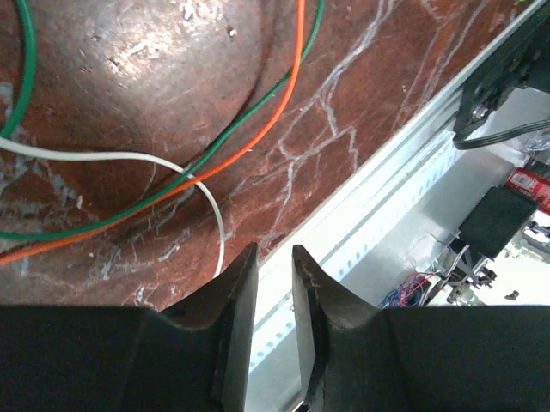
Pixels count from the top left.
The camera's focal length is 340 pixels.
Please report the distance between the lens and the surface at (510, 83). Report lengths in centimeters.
approx. 28.3 cm

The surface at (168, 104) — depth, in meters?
approx. 0.103 m

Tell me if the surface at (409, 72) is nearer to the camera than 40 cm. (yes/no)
yes

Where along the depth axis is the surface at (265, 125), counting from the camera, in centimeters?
approx. 13.7 cm

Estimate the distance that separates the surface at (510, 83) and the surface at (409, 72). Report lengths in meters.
approx. 0.158 m

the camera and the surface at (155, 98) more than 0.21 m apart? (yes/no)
no

